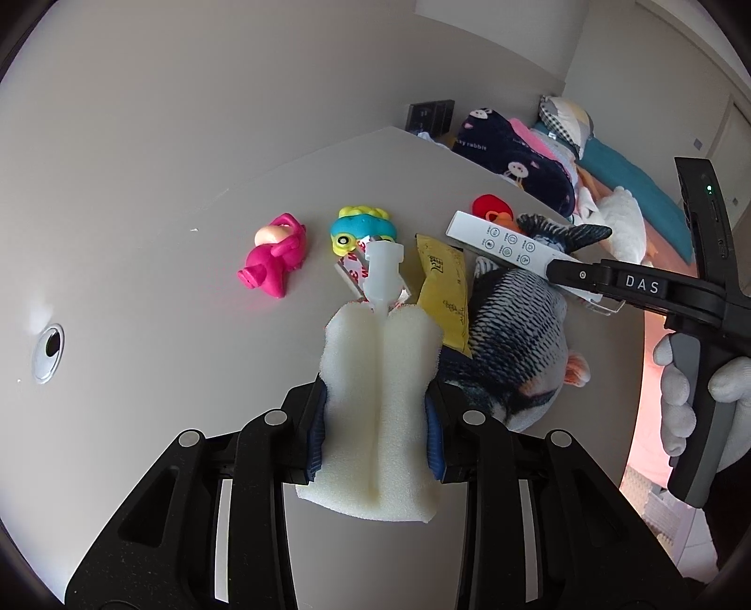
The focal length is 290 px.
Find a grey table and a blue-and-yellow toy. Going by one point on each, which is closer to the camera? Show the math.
Grey table: at (164, 282), depth ≈ 20.1 cm
Blue-and-yellow toy: at (362, 230), depth ≈ 22.5 cm
Compare the depths: 20.1 < 22.5
Answer: grey table
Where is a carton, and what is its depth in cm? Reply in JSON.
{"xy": [507, 244], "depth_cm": 22.1}
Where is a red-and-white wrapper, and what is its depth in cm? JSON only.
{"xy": [352, 268], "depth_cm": 18.9}
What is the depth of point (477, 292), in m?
0.202
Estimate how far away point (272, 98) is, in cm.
24.9
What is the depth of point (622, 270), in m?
0.116
